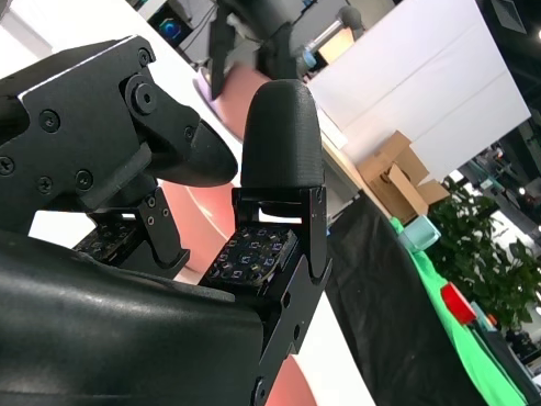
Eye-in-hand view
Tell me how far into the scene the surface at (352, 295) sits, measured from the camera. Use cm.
106.6 centimeters

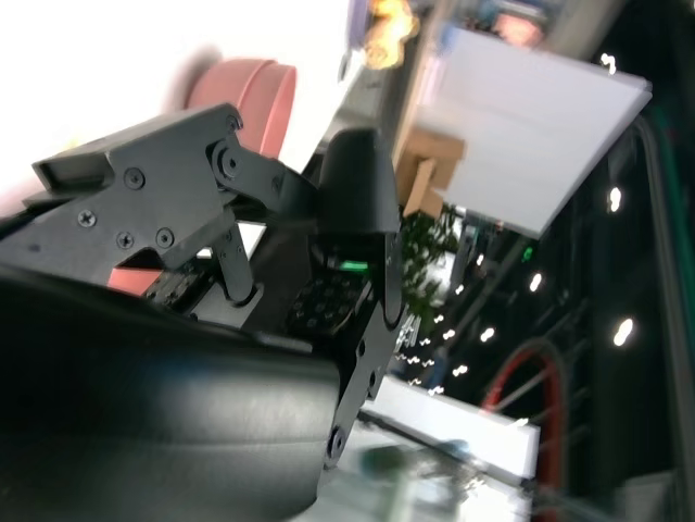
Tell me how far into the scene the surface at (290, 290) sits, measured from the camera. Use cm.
100.5 centimeters

